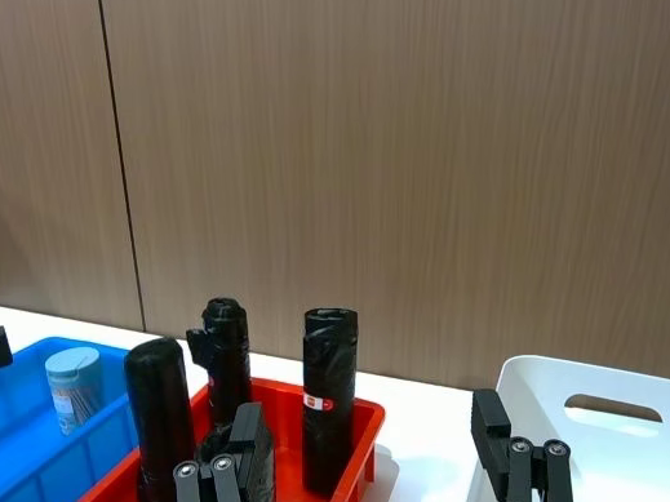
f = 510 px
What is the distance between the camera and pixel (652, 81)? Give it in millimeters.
Its depth is about 453 millimeters.
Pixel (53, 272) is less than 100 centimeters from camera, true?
Yes.
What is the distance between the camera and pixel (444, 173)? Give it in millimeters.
It's about 544 millimeters away.
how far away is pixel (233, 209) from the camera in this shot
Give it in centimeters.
64.4 centimeters from the camera.
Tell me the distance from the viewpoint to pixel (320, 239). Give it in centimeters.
About 61.6 centimeters from the camera.
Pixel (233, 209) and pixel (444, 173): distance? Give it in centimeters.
It comes to 26.7 centimeters.
